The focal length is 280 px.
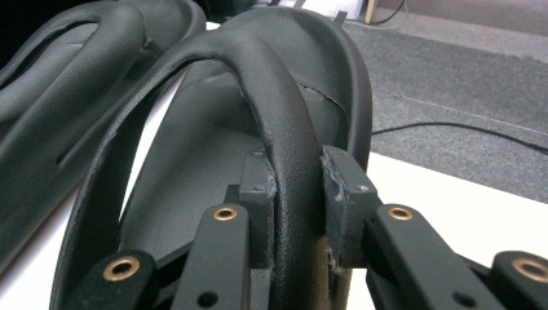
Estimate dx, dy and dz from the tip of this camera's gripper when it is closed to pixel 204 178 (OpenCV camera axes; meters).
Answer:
(-0.047, 0.007, 0.044)

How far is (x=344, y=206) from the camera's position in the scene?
0.238 feet

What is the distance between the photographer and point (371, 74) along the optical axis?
125.9cm

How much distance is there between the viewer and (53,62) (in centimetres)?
24.1

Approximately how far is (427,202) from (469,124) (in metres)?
0.971

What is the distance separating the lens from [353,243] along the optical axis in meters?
0.075

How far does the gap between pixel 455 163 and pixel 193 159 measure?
109.9 cm

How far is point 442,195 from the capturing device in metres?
0.321

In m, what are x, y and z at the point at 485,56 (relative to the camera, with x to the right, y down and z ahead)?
(0.941, -0.438, 1.238)

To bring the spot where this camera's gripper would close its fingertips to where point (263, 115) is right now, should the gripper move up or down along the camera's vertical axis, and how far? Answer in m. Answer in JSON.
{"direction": "up", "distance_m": 0.019}

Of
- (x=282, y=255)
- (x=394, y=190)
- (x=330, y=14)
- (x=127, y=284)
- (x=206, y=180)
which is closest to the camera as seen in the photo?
(x=127, y=284)

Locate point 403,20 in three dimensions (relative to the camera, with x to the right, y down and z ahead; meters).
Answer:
(0.658, -0.680, 1.408)

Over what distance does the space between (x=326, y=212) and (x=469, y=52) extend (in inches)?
60.49

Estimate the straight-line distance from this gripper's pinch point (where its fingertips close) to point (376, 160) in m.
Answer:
0.268

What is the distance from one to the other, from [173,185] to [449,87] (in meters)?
1.328

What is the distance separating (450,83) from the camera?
1187 mm

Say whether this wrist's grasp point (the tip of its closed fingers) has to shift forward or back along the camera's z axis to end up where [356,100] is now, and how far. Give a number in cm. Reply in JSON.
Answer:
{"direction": "forward", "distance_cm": 2.1}

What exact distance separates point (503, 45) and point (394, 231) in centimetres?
164.1

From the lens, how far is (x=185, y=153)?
0.546 feet

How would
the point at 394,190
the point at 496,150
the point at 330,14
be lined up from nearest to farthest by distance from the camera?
the point at 394,190 < the point at 496,150 < the point at 330,14

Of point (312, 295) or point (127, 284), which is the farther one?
point (312, 295)

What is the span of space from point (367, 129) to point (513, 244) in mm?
277

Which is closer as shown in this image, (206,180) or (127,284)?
(127,284)

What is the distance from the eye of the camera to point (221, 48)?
12.0cm

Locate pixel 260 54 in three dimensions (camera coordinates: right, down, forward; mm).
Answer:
(-5, -38, 106)

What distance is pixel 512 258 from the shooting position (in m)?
0.058
